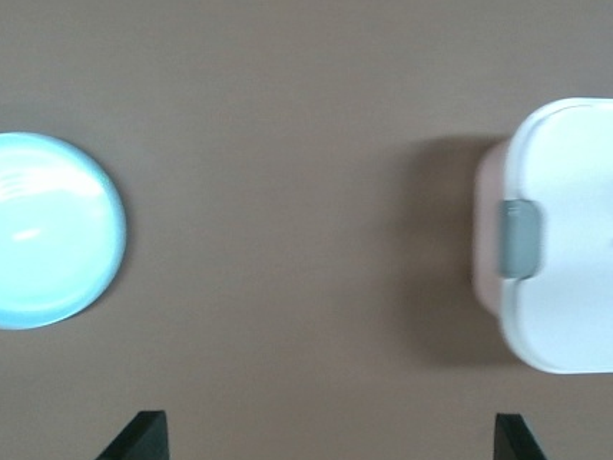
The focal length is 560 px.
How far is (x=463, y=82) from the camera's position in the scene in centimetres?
58.5

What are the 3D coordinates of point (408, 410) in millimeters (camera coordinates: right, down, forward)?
(115, 202, 610)

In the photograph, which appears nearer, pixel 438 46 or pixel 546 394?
pixel 438 46

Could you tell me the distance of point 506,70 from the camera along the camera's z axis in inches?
23.09

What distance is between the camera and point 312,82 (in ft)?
1.888

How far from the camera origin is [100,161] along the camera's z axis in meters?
0.569

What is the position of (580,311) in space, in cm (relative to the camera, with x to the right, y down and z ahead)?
(23.6, 7.0, 45.5)

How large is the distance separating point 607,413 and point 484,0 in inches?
19.65

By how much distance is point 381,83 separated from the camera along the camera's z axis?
0.580 m

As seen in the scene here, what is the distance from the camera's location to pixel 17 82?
559mm

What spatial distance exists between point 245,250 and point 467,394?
0.297 m

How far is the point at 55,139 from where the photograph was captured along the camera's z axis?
22.22 inches

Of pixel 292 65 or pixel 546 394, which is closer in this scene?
pixel 292 65

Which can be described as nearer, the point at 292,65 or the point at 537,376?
the point at 292,65

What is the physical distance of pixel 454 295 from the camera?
603 mm

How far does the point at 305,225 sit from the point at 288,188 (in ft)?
0.140

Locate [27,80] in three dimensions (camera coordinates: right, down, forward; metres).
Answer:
(-0.265, -0.143, 0.559)

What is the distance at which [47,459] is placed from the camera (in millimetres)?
589

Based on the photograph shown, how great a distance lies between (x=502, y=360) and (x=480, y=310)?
0.215 ft

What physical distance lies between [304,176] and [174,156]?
0.432 ft

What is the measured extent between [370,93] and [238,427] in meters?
0.380
